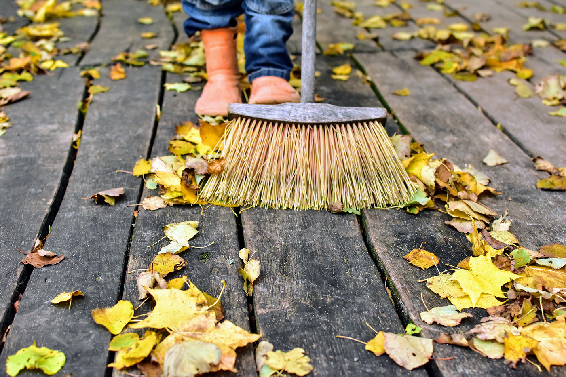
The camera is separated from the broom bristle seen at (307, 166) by 93 cm.
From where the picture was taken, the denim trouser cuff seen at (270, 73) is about 115 cm away.
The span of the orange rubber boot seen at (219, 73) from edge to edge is 6 cm.
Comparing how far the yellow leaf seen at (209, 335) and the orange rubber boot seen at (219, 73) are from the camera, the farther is the orange rubber boot.
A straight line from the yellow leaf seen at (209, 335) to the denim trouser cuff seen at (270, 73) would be 60 cm long.
